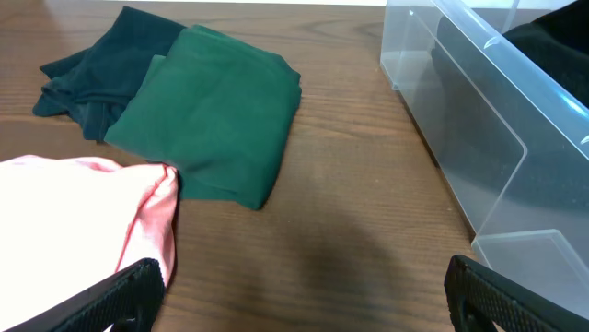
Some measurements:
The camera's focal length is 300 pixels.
(1) is the claw on the left of the dark green cloth at pixel (205, 120)?
a. No
b. Yes
Solution: a
(2) To get the pink garment at pixel (86, 207) to the dark green cloth at pixel (205, 120), which way does it have to go in the frame: down or up?
a. up
b. down
Solution: a
(3) Which way across the photo must the dark green cloth at pixel (205, 120) be dragged so that it reaches the pink garment at pixel (86, 207)? Pick right or left.
a. right
b. left
Solution: b
